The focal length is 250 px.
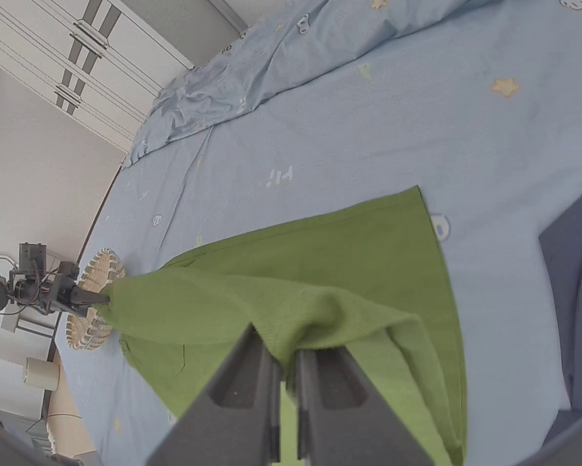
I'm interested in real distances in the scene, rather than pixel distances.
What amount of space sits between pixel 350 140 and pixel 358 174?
0.199ft

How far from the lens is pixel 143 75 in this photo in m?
1.143

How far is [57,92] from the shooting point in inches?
53.26

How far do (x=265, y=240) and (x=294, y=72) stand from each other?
347 mm

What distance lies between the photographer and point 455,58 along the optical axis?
0.260 m

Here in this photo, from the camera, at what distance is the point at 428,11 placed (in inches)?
11.10

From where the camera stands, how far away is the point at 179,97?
0.782 m

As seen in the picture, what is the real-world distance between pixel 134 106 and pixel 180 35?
733 mm

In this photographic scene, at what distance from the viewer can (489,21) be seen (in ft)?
0.770

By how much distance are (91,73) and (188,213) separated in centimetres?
156.7

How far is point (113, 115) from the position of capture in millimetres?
1558

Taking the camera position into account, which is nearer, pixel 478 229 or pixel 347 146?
pixel 478 229

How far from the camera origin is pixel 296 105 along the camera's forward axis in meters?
0.437

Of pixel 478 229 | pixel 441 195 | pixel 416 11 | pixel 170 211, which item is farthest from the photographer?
pixel 170 211

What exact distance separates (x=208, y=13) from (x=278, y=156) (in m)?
1.386

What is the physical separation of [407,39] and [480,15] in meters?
0.130

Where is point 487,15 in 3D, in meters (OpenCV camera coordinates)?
(0.314, -0.311, 0.237)

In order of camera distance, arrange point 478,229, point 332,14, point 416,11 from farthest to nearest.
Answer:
point 332,14, point 416,11, point 478,229

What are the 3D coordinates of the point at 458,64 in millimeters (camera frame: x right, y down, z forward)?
(232, -213, 255)

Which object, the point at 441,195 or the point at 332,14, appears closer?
the point at 441,195

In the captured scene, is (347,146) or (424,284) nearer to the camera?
(424,284)

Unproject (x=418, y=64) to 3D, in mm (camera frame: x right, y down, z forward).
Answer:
(194, -238, 297)

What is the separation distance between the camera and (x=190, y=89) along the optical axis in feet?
2.392
